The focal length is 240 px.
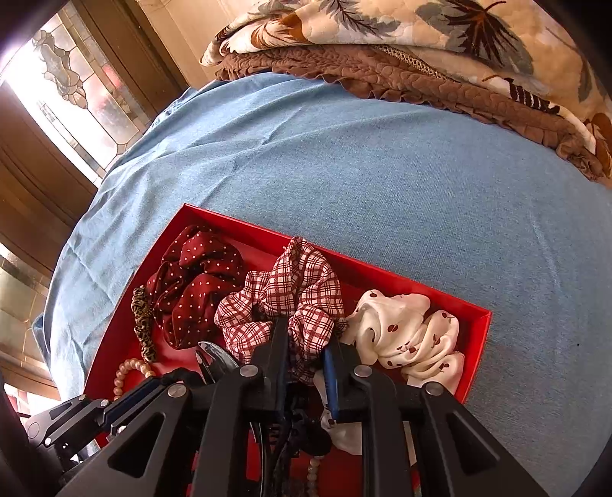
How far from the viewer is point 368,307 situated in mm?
107

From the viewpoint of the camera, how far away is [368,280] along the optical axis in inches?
4.90

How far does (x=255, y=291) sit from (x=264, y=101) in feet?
1.06

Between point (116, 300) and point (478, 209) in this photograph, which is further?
point (116, 300)

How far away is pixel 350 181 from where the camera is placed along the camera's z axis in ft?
0.63

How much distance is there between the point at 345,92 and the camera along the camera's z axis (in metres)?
0.27

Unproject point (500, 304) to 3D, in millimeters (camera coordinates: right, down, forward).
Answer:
(133, 27, 114)

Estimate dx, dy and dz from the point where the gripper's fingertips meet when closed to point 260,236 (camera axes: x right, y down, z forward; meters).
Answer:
(-0.029, -0.055, 0.024)

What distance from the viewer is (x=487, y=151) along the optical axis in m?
0.17

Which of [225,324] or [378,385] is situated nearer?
[378,385]

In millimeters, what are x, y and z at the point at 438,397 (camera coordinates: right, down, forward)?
(46, 45, 59)

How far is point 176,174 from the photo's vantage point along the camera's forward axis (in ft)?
0.92

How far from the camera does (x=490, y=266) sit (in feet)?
0.41

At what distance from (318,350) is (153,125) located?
671 mm

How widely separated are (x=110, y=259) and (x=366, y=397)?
34.0cm

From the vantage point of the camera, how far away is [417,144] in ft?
0.64

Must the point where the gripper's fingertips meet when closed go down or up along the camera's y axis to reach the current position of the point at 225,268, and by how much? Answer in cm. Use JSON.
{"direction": "up", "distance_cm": 3.3}

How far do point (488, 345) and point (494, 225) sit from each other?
93 millimetres

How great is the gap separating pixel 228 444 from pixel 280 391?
0.03 metres

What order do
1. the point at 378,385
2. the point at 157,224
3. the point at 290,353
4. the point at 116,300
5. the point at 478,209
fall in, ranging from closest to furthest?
1. the point at 378,385
2. the point at 290,353
3. the point at 478,209
4. the point at 116,300
5. the point at 157,224

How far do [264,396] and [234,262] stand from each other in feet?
0.35

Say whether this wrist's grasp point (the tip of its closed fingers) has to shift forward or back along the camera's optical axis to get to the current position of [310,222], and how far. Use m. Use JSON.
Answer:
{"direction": "forward", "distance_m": 0.054}

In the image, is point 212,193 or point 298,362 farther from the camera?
point 212,193

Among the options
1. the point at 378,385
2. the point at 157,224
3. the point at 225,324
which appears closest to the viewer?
the point at 378,385

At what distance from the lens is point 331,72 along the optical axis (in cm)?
27.0

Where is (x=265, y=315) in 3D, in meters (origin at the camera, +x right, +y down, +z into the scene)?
(-0.019, 0.027, 0.121)

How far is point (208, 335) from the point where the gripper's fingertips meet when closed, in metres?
0.07
